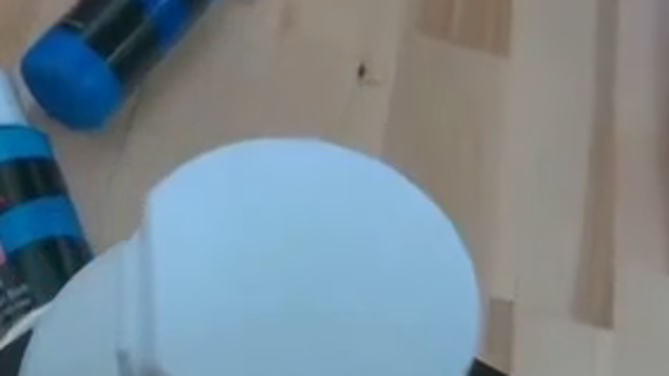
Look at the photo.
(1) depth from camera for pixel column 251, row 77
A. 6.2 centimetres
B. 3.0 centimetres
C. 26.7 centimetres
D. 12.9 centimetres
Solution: C.
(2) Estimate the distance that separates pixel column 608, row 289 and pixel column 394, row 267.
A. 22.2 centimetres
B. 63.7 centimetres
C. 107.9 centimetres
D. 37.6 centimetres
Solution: A.
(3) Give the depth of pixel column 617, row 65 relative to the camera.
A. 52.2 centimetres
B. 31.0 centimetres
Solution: B.
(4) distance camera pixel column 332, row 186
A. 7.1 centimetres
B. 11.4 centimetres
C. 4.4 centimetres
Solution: A.
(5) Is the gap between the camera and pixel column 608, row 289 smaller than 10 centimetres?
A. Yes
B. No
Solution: B.
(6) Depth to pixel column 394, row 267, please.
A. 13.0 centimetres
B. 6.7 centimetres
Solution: B.
